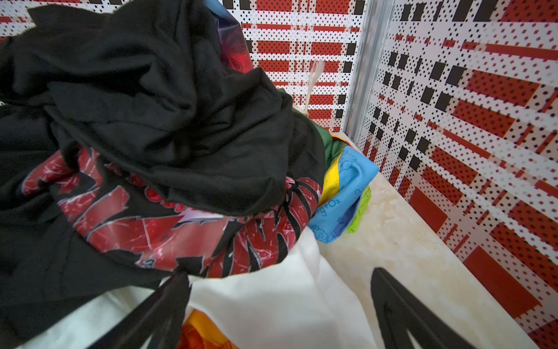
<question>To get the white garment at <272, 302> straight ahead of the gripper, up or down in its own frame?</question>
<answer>down</answer>
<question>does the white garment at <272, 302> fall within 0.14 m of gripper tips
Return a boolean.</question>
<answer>true</answer>
